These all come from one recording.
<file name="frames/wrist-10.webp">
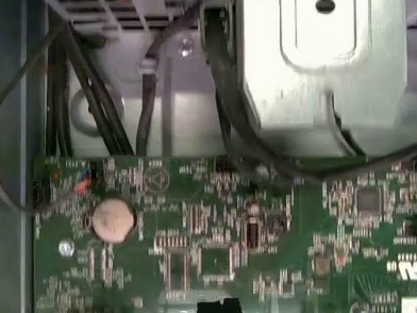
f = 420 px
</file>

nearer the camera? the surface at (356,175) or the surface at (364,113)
the surface at (364,113)
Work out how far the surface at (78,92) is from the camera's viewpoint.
about 21.9 centimetres
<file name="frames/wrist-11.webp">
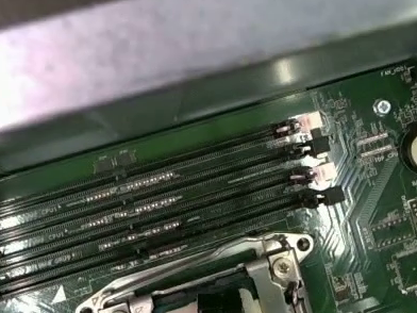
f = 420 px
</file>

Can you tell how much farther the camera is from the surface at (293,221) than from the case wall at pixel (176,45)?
about 15.3 centimetres
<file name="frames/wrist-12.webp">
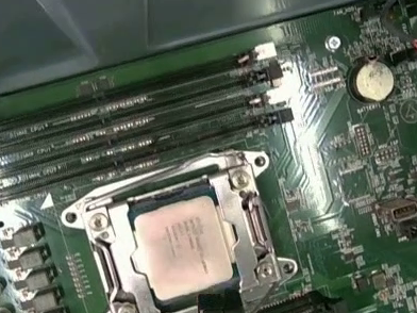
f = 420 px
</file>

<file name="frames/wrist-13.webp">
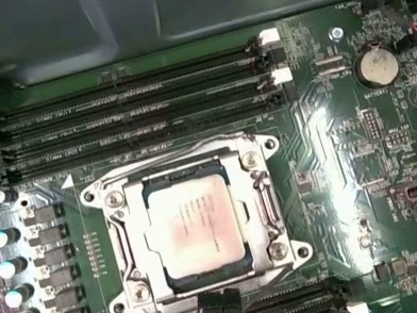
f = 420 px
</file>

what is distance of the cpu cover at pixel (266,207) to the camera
about 20.8 centimetres
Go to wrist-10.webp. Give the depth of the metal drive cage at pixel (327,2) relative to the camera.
about 12.4 centimetres
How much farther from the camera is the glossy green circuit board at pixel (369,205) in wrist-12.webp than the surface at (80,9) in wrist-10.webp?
4.4 centimetres
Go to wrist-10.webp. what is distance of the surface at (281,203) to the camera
about 20.6 centimetres
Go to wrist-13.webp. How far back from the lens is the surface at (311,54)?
about 22.3 centimetres
